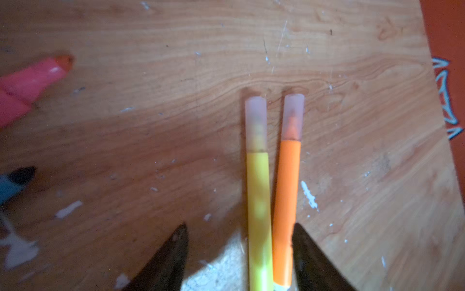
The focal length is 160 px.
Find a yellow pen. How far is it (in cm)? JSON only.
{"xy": [259, 212], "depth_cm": 11.0}
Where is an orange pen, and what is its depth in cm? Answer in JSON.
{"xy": [293, 116], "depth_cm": 12.9}
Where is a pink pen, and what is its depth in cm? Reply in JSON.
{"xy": [52, 66], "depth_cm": 7.1}
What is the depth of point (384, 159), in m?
0.204
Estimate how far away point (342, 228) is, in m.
0.160
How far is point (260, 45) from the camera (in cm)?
13.3
